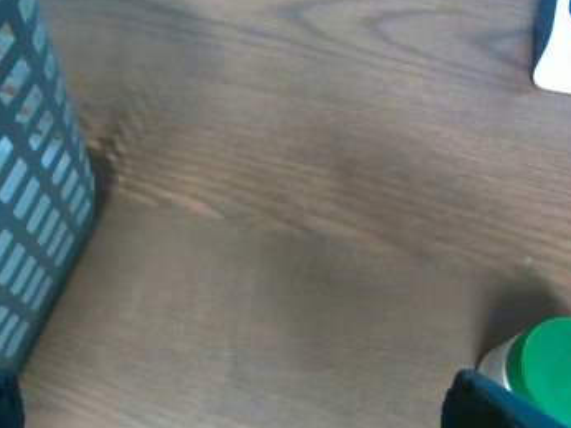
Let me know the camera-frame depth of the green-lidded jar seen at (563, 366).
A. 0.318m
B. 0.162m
A.
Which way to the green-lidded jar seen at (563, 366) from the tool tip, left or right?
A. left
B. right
B.
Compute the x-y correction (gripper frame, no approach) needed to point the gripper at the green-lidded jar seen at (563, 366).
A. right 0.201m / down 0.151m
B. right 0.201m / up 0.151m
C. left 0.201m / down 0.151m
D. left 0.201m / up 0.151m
A.
